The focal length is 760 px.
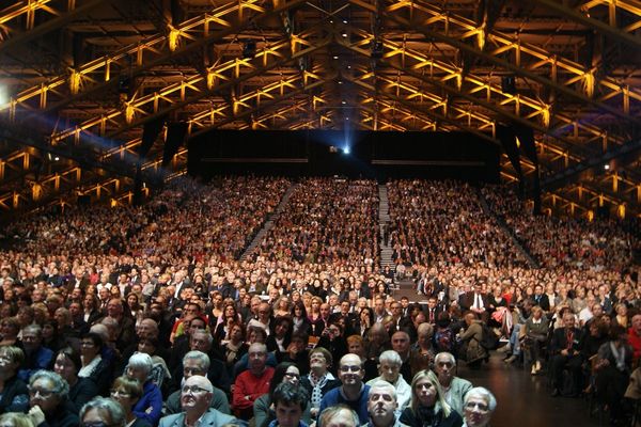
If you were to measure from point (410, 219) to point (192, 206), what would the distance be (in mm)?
10121

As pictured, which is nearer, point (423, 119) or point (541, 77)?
point (541, 77)

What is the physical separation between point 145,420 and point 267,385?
141 centimetres

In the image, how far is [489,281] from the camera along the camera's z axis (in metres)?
18.7

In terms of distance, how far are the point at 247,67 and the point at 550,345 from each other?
70.9ft

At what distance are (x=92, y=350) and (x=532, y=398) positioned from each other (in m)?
5.94

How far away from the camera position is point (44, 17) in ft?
80.2

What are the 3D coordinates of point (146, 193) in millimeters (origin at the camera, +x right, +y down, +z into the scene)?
(-9897, -1127, 43125)

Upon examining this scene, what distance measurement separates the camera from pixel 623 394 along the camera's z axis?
8086mm

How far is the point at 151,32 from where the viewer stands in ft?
88.1

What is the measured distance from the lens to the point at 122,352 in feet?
25.0

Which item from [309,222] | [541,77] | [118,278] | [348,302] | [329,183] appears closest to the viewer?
[348,302]

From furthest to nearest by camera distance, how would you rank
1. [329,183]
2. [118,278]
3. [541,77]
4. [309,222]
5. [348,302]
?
1. [329,183]
2. [309,222]
3. [541,77]
4. [118,278]
5. [348,302]

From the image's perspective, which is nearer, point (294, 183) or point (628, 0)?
point (628, 0)

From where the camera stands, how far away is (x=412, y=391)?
15.4ft

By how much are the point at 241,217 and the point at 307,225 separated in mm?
3372

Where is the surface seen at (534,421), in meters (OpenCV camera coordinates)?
(2.33, 2.26, 8.23)

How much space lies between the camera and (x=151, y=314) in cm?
850

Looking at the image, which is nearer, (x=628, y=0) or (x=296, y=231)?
(x=628, y=0)

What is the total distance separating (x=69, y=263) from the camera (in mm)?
20922

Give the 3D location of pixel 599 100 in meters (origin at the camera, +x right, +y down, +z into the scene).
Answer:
(8.92, -3.60, 24.14)

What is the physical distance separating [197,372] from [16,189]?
3350 centimetres

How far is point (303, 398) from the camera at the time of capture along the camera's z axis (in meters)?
4.15
